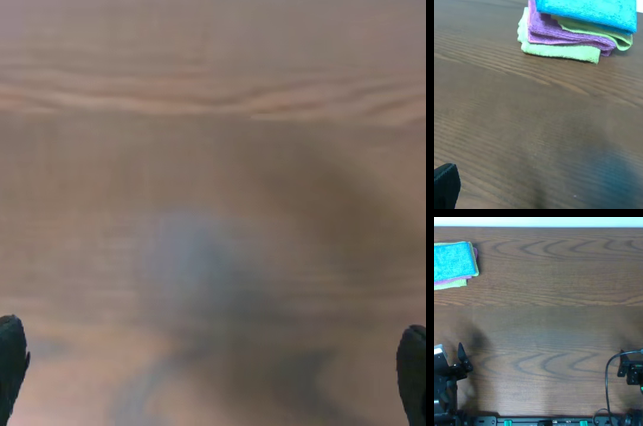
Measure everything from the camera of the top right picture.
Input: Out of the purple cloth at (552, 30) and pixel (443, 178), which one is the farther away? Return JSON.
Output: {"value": "purple cloth at (552, 30)"}
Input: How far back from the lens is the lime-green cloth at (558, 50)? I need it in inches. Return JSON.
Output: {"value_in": 14.1}
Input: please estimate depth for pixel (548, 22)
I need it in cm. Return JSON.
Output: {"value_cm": 33.7}
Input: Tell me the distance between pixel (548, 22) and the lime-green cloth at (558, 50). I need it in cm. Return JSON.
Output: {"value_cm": 4.9}
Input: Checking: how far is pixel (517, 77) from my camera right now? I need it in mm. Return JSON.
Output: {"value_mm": 338}
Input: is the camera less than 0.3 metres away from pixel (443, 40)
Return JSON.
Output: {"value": false}
